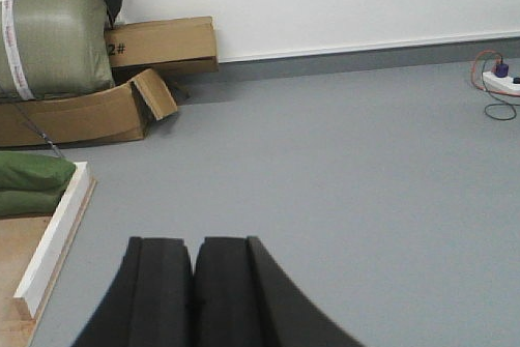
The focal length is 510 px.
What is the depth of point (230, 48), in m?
2.51
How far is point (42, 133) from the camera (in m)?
2.10
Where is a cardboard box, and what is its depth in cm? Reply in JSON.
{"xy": [176, 47], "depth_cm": 222.0}
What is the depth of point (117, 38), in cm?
225.9
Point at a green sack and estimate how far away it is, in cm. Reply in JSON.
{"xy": [1, 170], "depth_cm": 166.8}
